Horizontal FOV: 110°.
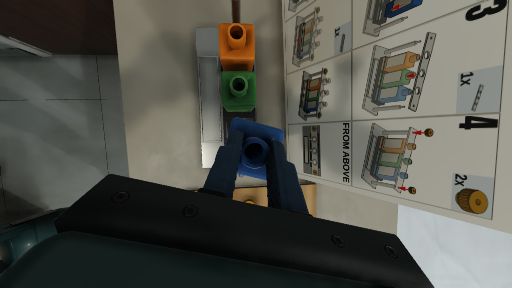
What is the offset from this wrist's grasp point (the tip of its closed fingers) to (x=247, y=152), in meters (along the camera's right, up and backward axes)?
(-0.009, -0.008, -0.056)

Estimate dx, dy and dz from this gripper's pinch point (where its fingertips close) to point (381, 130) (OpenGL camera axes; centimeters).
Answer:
(16.6, 1.9, -8.5)

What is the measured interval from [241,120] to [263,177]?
0.055 meters

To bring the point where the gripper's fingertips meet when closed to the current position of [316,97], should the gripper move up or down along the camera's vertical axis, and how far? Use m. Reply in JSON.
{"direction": "up", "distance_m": 0.083}

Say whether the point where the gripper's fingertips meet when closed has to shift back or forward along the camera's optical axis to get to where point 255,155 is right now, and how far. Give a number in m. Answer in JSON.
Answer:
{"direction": "forward", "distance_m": 0.030}

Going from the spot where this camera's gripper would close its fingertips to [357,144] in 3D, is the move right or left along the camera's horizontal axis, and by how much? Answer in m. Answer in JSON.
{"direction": "right", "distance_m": 0.150}

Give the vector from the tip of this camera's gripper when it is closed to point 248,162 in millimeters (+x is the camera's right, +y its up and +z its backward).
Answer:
(-5, -13, 14)

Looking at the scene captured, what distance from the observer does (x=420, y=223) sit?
75.6cm

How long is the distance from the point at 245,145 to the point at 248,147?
0.417 feet

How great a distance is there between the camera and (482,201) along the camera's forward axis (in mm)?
174

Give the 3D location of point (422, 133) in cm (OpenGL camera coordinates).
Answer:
(18.9, 1.2, -20.5)

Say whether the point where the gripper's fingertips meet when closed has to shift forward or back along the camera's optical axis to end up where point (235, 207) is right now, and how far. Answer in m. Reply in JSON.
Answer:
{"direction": "back", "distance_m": 0.091}

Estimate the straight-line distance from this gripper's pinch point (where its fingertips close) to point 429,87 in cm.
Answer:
20.5

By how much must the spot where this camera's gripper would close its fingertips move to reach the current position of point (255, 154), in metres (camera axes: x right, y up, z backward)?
(0.000, -0.009, -0.035)

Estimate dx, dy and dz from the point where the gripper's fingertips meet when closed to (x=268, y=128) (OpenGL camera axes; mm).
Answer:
(12, 15, -8)

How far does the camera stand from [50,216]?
1.590 feet

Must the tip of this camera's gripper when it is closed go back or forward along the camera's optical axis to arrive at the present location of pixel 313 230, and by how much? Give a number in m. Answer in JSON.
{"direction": "back", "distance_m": 0.090}

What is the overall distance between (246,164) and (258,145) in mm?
65

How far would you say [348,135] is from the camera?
0.899 ft

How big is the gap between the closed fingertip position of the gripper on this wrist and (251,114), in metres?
0.200
